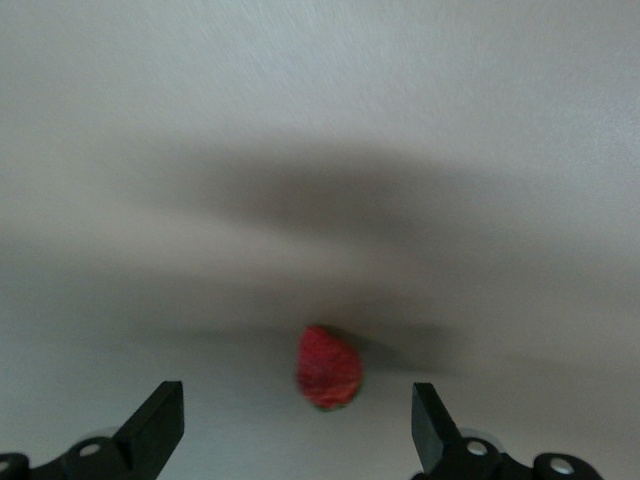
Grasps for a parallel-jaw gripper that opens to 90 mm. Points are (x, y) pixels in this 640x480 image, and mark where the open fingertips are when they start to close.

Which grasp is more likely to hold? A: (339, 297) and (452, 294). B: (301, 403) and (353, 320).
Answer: B

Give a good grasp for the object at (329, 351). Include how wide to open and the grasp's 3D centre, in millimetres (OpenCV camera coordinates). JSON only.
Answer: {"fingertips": [[275, 365], [381, 362]], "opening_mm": 53, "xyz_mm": [3, 60, 194]}

